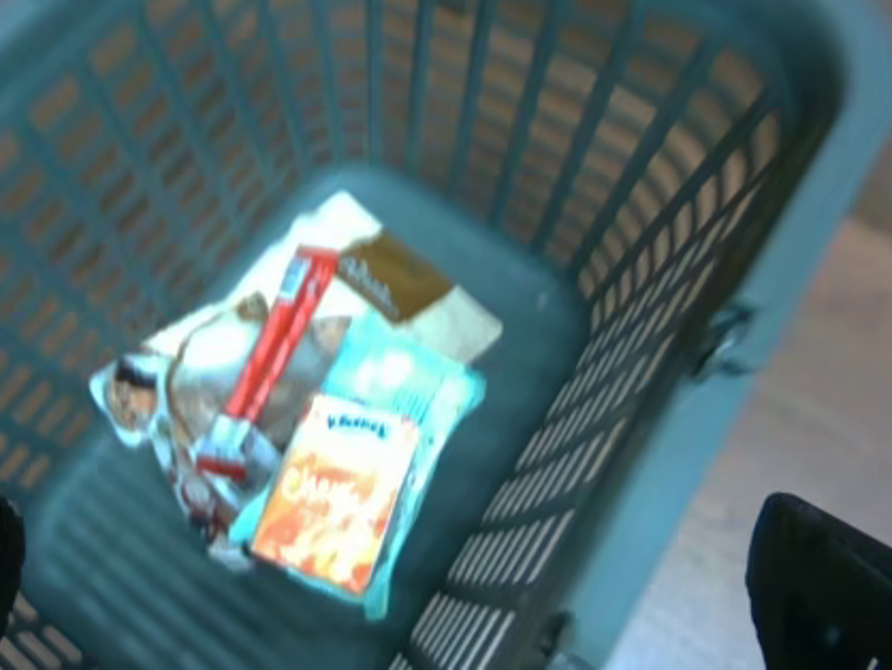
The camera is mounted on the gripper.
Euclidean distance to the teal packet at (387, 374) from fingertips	24 centimeters
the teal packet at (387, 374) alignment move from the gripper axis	right by 1 centimeter, then down by 11 centimeters
